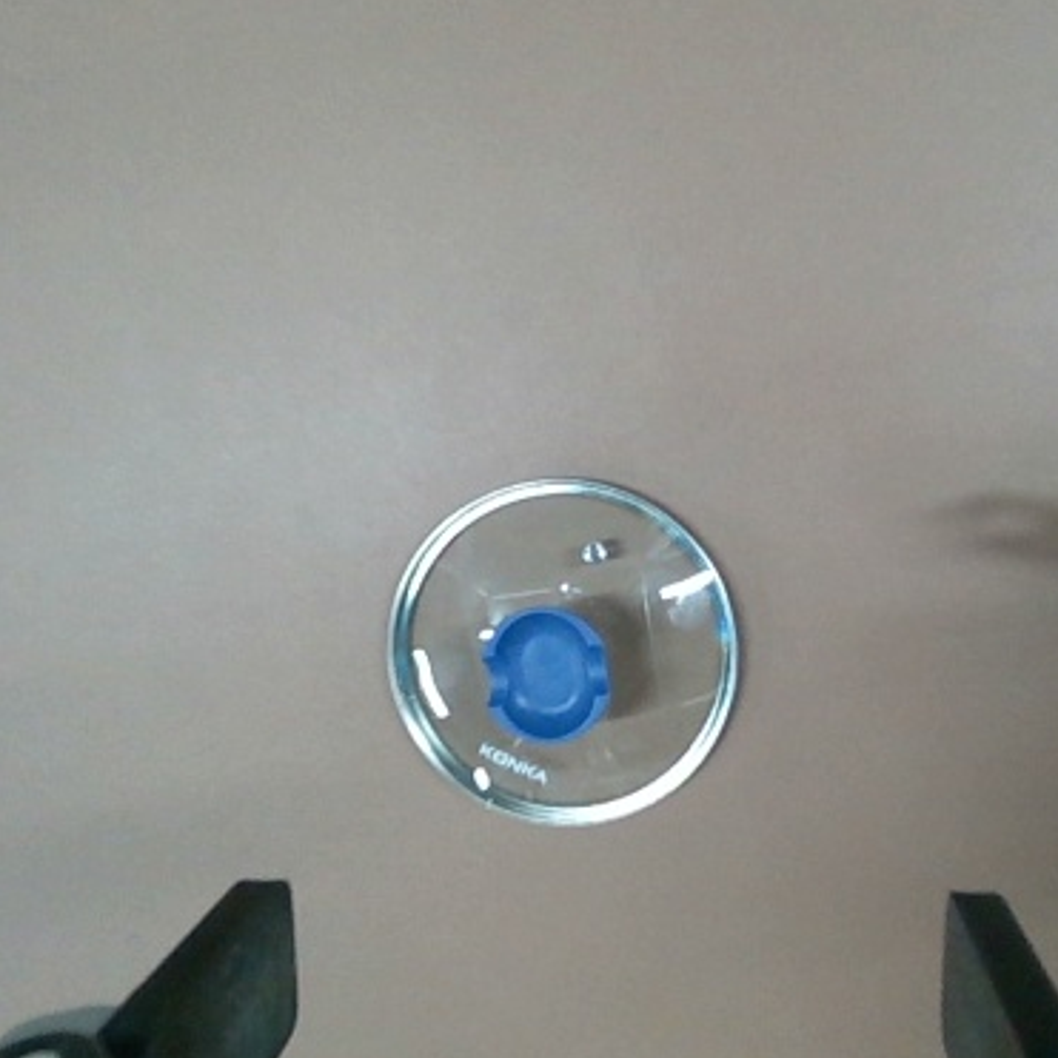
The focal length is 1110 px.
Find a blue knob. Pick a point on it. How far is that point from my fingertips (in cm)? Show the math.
Where the fingertips would meet: at (621, 954), depth: about 16.4 cm
Blue knob: at (546, 654), depth: about 49.9 cm
Ahead = object depth - fingertip depth = 49.9 - 16.4 = 33.5 cm
Right of the fingertips: about -5.5 cm
Down from the fingertips: about -0.9 cm
Distance = sqrt(ahead^2 + right^2 + down^2) = sqrt(33.5^2 + (-5.5)^2 + (-0.9)^2) = 34.0 cm
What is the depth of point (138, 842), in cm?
56.9
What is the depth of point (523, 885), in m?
0.562
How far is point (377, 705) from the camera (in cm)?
55.7
